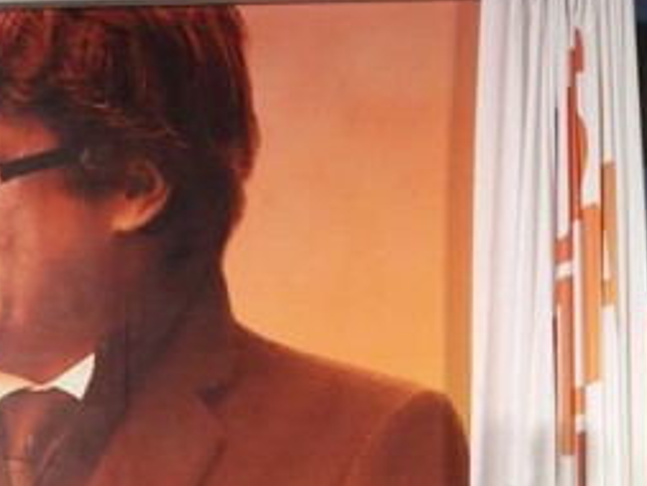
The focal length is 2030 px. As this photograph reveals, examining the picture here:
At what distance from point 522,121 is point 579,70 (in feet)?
0.62

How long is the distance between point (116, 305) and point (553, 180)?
1156mm

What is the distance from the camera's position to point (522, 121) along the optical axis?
5.09m

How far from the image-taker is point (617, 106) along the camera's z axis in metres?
5.06

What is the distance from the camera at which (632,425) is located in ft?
16.1

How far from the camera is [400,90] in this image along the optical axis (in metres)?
5.23

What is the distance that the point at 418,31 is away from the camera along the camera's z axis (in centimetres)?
524

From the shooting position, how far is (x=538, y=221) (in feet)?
16.5

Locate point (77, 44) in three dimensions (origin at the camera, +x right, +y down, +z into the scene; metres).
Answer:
(-0.65, -0.52, 5.31)

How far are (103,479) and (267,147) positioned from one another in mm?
954

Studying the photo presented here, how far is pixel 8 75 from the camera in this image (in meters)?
5.31

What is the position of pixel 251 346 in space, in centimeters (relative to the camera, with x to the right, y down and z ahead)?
(-18, 26, 517)

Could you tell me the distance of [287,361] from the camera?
203 inches

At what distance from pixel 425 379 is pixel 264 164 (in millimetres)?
689

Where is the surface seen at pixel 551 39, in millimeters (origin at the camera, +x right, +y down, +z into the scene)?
(568, -509, 5120)

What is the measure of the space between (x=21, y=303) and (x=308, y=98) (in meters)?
0.91

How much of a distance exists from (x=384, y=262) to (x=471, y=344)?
306 millimetres

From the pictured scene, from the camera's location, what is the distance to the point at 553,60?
5109 millimetres
